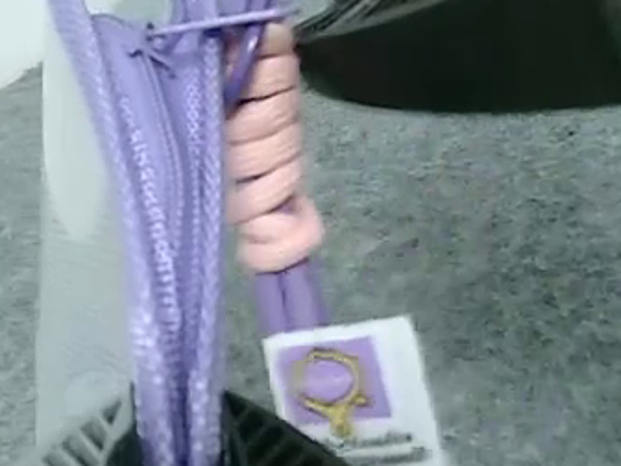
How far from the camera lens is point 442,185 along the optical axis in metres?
0.40

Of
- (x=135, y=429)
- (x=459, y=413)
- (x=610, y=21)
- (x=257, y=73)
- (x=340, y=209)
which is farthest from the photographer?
(x=340, y=209)

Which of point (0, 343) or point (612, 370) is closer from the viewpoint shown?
point (612, 370)

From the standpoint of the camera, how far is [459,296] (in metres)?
0.34

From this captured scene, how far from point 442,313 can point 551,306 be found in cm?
4.1

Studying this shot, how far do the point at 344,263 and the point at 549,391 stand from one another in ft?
0.35

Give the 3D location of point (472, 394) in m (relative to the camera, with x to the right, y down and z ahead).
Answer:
(0.058, 0.059, 0.308)

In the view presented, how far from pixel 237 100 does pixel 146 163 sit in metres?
0.03

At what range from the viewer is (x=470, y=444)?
0.29 metres

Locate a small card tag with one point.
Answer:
(353, 392)

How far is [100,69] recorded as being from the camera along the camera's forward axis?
5.36 inches

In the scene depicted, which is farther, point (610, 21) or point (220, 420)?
point (220, 420)

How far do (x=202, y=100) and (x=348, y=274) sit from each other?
0.741ft

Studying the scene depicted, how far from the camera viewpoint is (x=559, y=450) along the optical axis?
28.6cm

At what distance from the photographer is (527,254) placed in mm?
357

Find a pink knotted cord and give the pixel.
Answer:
(272, 169)

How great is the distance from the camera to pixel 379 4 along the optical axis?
13.4 cm

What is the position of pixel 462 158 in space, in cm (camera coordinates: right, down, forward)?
(7.3, -3.6, 41.4)

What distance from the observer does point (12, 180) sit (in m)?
0.48
